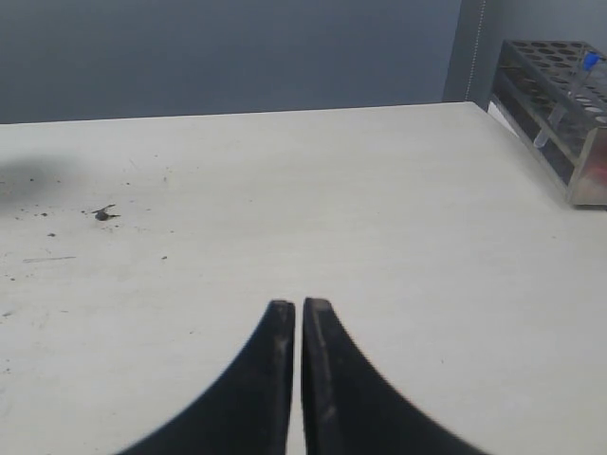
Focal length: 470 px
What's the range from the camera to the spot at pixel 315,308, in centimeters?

11.4 cm

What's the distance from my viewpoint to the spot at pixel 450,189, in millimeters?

504 mm

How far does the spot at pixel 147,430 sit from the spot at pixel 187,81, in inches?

29.5 in

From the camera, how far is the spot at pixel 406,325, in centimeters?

34.4 cm

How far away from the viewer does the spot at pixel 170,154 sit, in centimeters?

55.5 cm

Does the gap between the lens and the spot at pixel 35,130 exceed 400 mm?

yes

